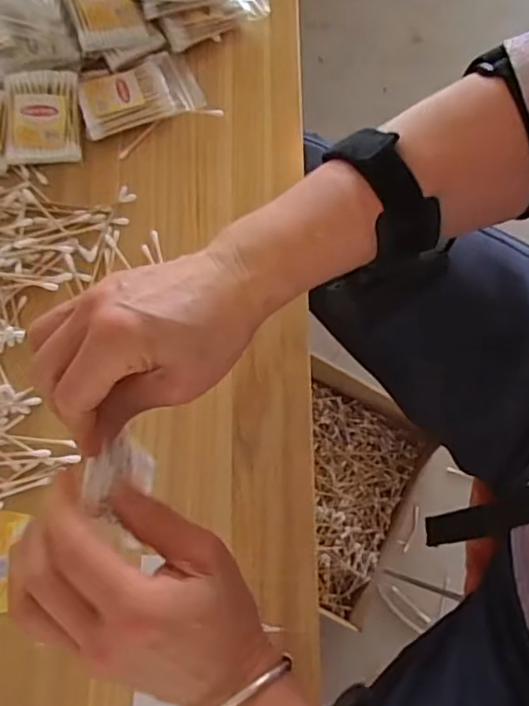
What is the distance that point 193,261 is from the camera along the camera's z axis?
0.298m

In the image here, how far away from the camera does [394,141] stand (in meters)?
0.295

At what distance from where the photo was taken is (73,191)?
48.5 centimetres

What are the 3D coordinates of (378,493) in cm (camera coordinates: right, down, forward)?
(17.1, 21.2, 89.4)

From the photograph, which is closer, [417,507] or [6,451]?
[6,451]

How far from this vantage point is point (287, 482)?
43.3cm

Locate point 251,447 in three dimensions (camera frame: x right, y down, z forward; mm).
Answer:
(-10, 70, 436)

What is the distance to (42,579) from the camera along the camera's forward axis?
25.7 centimetres

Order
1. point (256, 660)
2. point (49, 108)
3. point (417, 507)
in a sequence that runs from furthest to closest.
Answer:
point (417, 507), point (49, 108), point (256, 660)

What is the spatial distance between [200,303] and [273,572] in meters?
0.225

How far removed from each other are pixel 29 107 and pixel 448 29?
3.122ft

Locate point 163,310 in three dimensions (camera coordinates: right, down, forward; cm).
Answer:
(-4.7, -1.9, 27.4)

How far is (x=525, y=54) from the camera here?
0.293 meters

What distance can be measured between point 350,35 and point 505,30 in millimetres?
311

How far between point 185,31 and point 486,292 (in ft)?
1.072

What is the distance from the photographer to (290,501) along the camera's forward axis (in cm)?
43.0

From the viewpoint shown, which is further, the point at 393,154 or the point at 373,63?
the point at 373,63

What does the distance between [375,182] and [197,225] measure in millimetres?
248

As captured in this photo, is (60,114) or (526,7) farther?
(526,7)

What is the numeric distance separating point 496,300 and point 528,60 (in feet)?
0.601

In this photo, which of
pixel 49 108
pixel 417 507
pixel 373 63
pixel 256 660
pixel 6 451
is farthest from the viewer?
pixel 373 63

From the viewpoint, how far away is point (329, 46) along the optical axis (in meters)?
1.094

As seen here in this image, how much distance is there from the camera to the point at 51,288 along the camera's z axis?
0.445 metres
